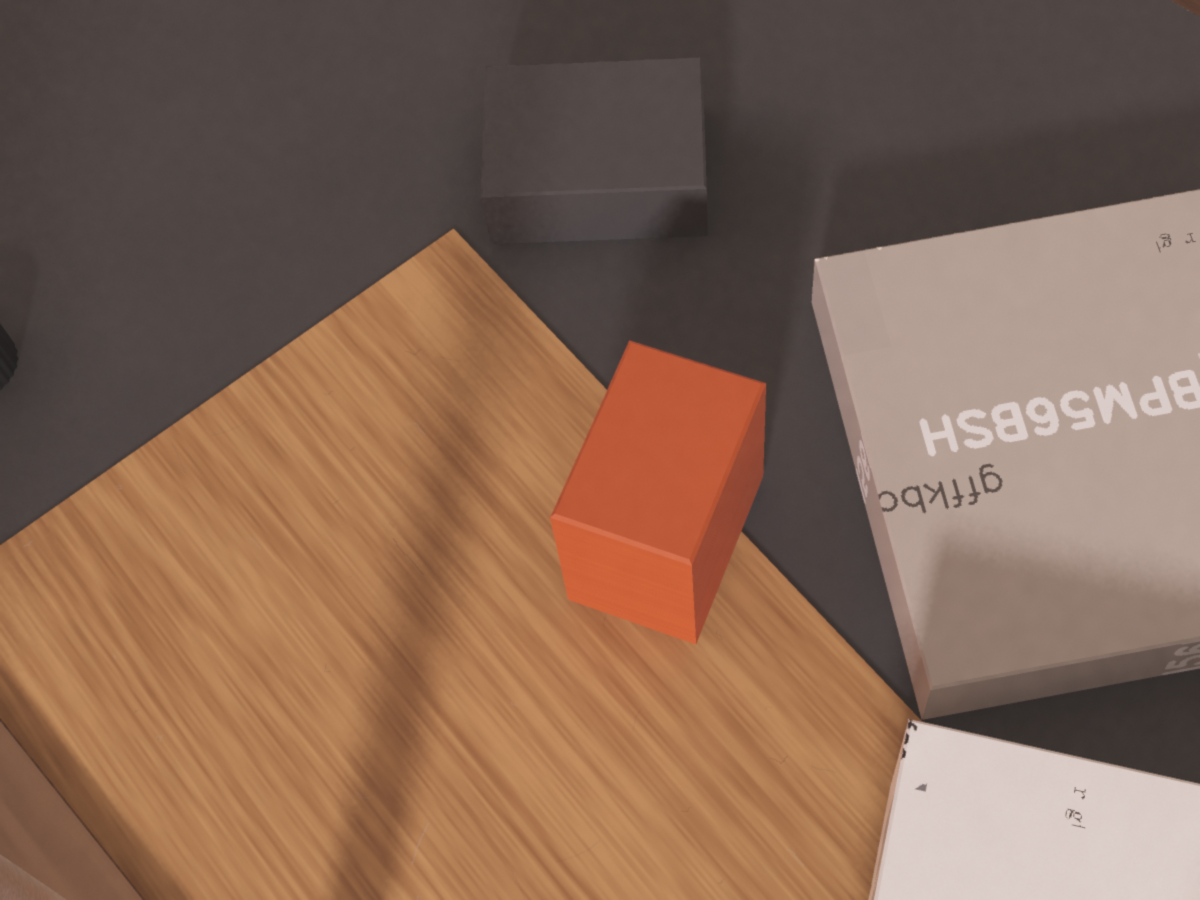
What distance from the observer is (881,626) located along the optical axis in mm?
514

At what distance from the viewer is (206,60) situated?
624 mm

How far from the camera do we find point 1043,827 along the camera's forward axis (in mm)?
423

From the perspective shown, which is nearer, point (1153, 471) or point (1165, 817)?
point (1165, 817)

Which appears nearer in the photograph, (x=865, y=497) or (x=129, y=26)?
(x=865, y=497)

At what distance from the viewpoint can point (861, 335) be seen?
527 mm

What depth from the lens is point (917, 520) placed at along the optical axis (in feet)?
1.636

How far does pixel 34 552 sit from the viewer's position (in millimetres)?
541

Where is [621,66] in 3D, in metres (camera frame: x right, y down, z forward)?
(0.007, -0.123, 0.576)

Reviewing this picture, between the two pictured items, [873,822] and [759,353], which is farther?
[759,353]

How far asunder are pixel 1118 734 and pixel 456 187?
27.1cm

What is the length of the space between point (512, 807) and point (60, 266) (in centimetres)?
24.0

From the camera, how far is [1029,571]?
1.607 feet

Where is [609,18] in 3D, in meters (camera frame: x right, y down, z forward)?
(0.003, -0.149, 0.621)

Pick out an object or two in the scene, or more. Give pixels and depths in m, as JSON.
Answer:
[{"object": "block", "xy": [661, 490], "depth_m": 0.470}]

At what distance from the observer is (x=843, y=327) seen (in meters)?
0.528

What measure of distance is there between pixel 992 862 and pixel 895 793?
0.027 metres

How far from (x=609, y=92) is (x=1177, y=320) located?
0.188 m
